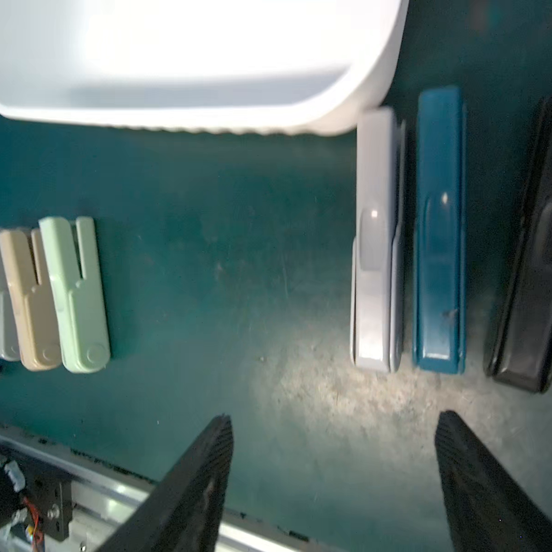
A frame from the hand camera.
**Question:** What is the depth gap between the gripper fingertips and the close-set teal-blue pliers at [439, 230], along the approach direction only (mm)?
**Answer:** 89

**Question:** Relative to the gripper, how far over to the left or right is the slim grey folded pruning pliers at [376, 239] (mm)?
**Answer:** right: 28

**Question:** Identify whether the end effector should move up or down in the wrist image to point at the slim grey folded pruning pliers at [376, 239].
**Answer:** up

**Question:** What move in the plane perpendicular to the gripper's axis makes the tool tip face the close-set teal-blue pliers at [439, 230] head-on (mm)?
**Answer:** right: 56 and up: 34

